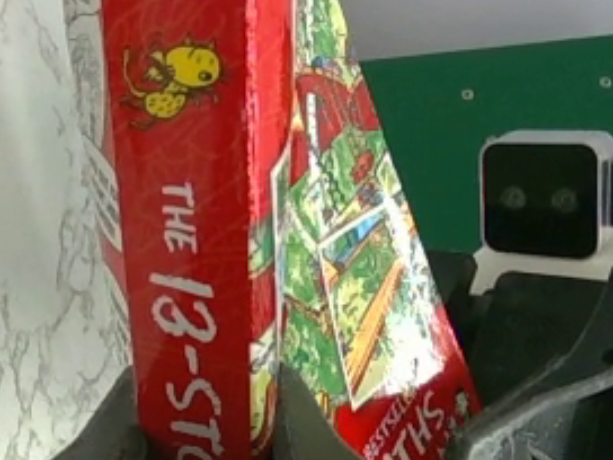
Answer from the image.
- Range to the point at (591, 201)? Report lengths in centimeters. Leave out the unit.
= 30.5
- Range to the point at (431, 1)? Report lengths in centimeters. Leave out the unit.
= 71.9
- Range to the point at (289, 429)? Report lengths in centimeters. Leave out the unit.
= 11.0
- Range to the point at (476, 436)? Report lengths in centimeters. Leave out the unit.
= 19.4
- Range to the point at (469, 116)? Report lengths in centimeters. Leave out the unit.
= 58.8
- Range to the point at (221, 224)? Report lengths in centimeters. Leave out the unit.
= 9.5
